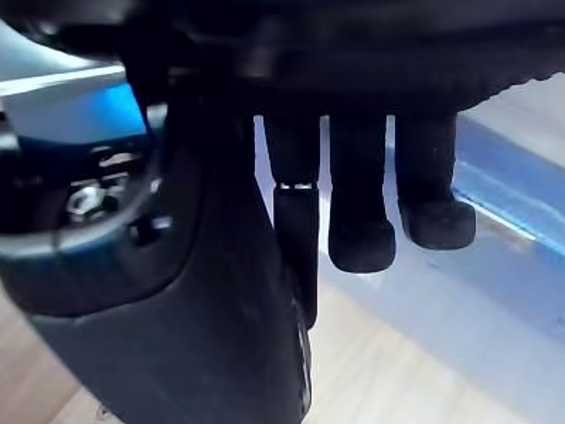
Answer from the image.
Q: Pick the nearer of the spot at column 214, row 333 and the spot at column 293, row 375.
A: the spot at column 214, row 333
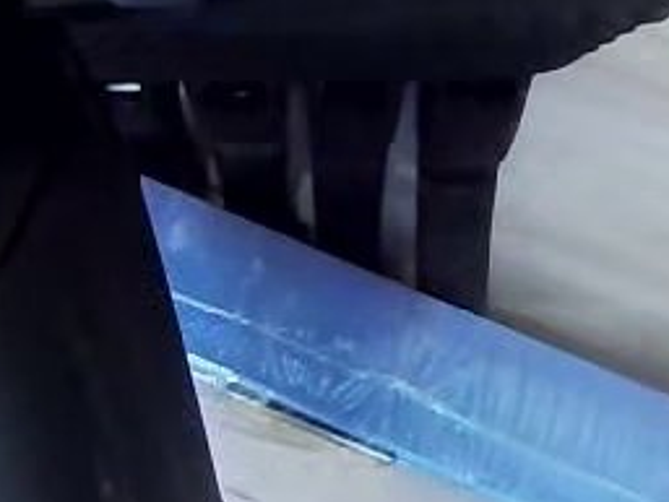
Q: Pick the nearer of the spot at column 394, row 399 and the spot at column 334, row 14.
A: the spot at column 334, row 14
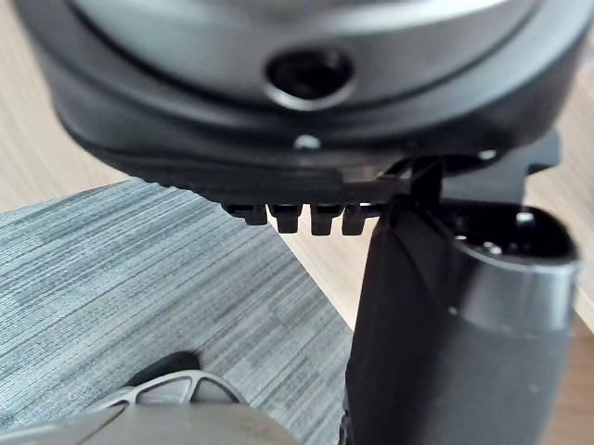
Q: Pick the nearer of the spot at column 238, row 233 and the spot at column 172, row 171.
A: the spot at column 172, row 171
